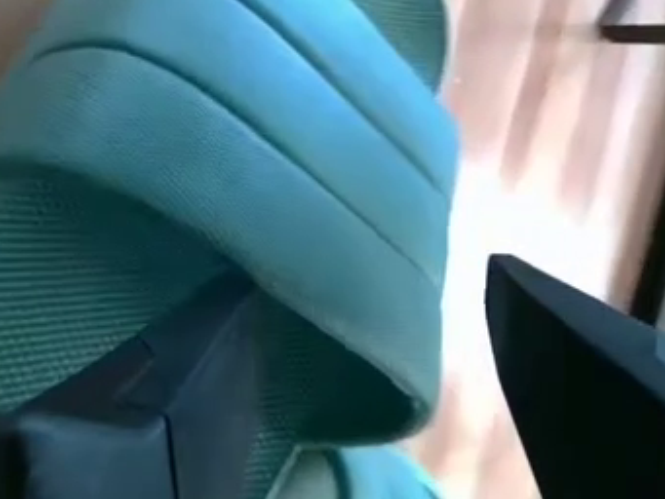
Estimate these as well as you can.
side offset the sage green slide seen at column 211, row 135: Left by 27 millimetres
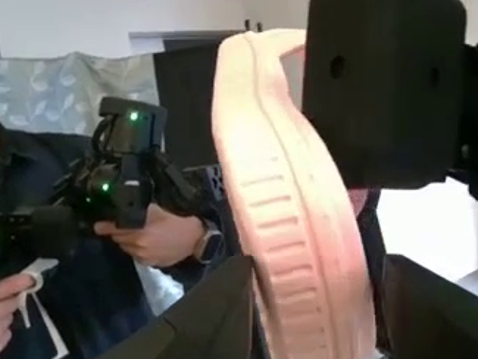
side offset the pink slide seen at column 290, row 203: Left by 8 millimetres
